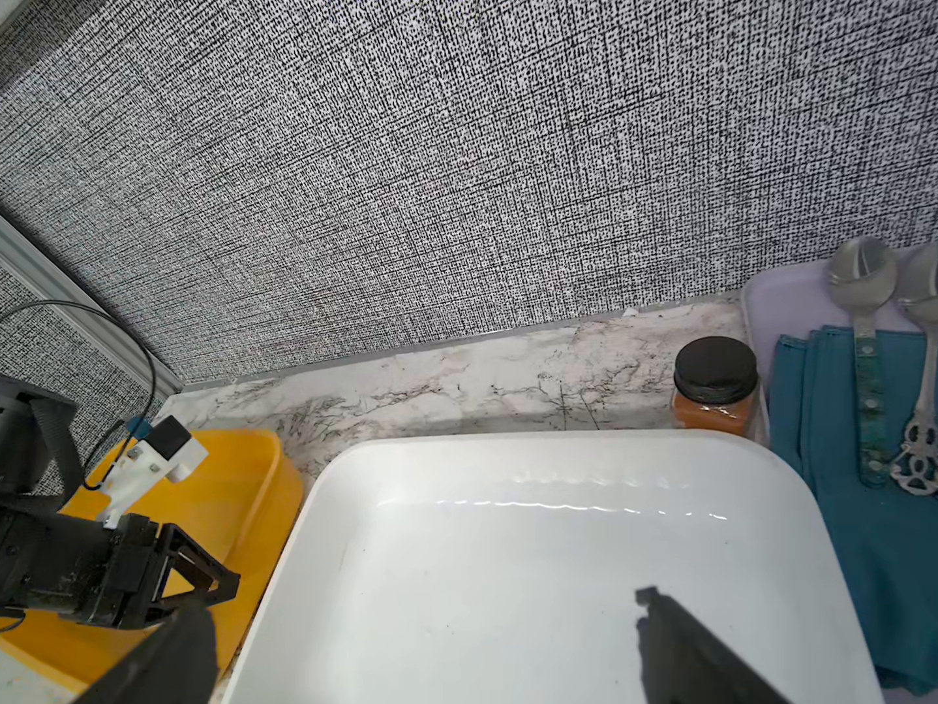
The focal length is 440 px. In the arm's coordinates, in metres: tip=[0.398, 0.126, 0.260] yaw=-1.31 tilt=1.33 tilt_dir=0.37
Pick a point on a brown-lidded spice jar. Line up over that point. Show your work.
Brown-lidded spice jar: pixel (715, 387)
Spot straight below the gripper: below the picture
Error right in the picture ~ 0.125 m
Error up in the picture ~ 0.156 m
Picture right, in the arm's axes = (cos(yaw), sin(yaw)) = (cos(-1.31), sin(-1.31)) = (0.258, -0.966)
Picture up, in the arm's axes = (-sin(yaw), cos(yaw)) = (0.966, 0.258)
Move = error right * picture right + error up * picture up = 0.125 * (0.258, -0.966) + 0.156 * (0.966, 0.258) = (0.183, -0.081) m
Target = tip + move = (0.398, 0.126) + (0.183, -0.081) = (0.581, 0.045) m
Distance to move = sqrt(0.183**2 + (-0.081)**2) = 0.200 m
Already lined up (within 0.02 m)? 0.200 >= 0.02, so no
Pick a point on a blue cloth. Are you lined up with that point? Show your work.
Blue cloth: pixel (897, 543)
Spot straight below the gripper: below the picture
Error right in the picture ~ 0.193 m
Error up in the picture ~ 0.093 m
Picture right, in the arm's axes = (cos(yaw), sin(yaw)) = (cos(-1.31), sin(-1.31)) = (0.258, -0.966)
Picture up, in the arm's axes = (-sin(yaw), cos(yaw)) = (0.966, 0.258)
Move = error right * picture right + error up * picture up = 0.193 * (0.258, -0.966) + 0.093 * (0.966, 0.258) = (0.140, -0.162) m
Target = tip + move = (0.398, 0.126) + (0.140, -0.162) = (0.538, -0.036) m
Distance to move = sqrt(0.140**2 + (-0.162)**2) = 0.214 m
Lined up (within 0.02 m)? 0.214 >= 0.02, so no
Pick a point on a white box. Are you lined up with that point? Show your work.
White box: pixel (559, 575)
Spot straight below the gripper: below the picture
Error right in the picture ~ 0.000 m
Error up in the picture ~ 0.120 m
Picture right, in the arm's axes = (cos(yaw), sin(yaw)) = (cos(-1.31), sin(-1.31)) = (0.258, -0.966)
Picture up, in the arm's axes = (-sin(yaw), cos(yaw)) = (0.966, 0.258)
Move = error right * picture right + error up * picture up = 0.000 * (0.258, -0.966) + 0.120 * (0.966, 0.258) = (0.116, 0.031) m
Target = tip + move = (0.398, 0.126) + (0.116, 0.031) = (0.514, 0.157) m
Distance to move = sqrt(0.116**2 + 0.031**2) = 0.120 m
Lined up (within 0.02 m)? 0.120 >= 0.02, so no
